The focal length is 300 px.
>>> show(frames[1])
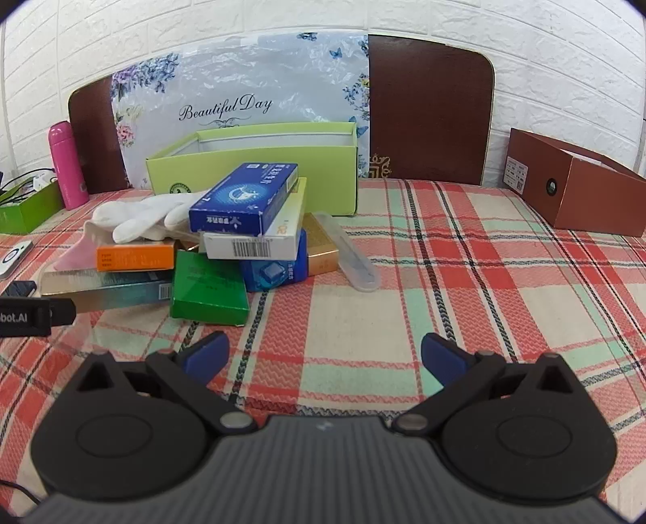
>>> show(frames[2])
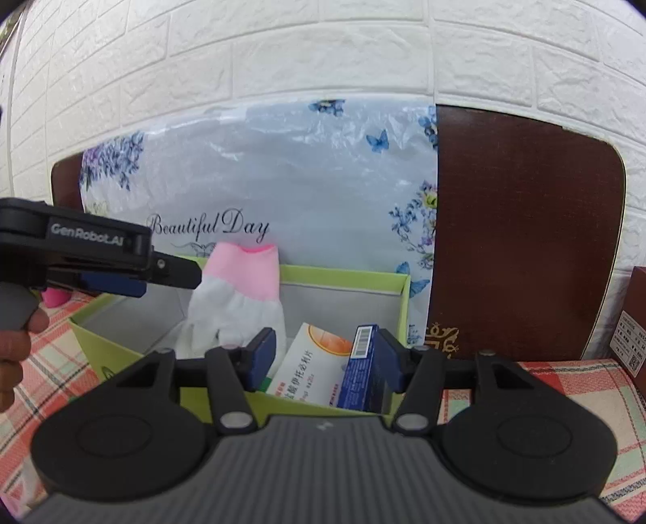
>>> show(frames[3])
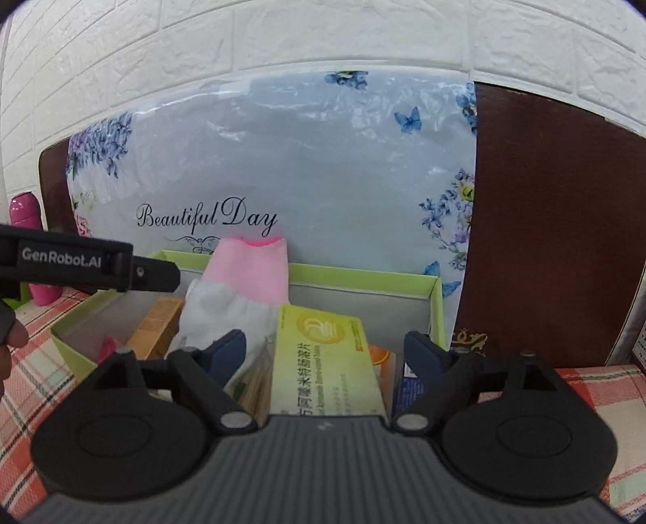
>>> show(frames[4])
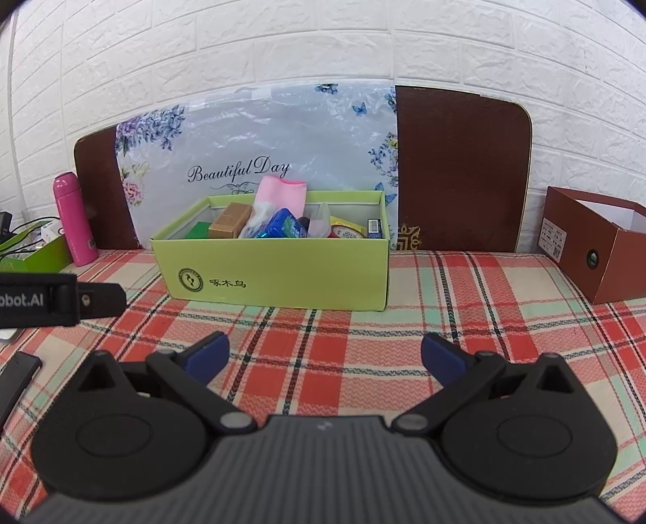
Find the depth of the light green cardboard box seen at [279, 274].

Roughly 31.5 cm.

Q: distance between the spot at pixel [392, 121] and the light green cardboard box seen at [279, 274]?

The distance is about 25.5 cm.

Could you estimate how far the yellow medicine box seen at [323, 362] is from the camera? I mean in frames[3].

The depth is 11.7 cm.

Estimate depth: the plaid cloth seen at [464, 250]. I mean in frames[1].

Roughly 30.8 cm.

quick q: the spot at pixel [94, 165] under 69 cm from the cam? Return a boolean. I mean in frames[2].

true

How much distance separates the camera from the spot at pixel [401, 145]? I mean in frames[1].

I'd say 45.8 cm.

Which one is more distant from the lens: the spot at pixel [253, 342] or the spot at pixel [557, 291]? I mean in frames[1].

The spot at pixel [557, 291], it's more distant.

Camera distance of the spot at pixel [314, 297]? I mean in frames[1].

Approximately 25.7 cm.

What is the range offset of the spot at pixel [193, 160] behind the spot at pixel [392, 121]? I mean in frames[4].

Roughly 5.8 cm farther from the camera.

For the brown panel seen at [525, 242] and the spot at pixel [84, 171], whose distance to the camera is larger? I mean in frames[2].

Looks like the spot at pixel [84, 171].

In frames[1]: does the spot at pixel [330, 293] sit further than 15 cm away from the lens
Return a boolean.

true

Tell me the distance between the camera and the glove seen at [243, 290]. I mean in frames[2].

It's roughly 26.9 cm from the lens.

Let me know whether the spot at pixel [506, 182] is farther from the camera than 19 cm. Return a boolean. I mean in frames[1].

true

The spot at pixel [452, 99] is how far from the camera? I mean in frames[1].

Looks like 40.3 cm.

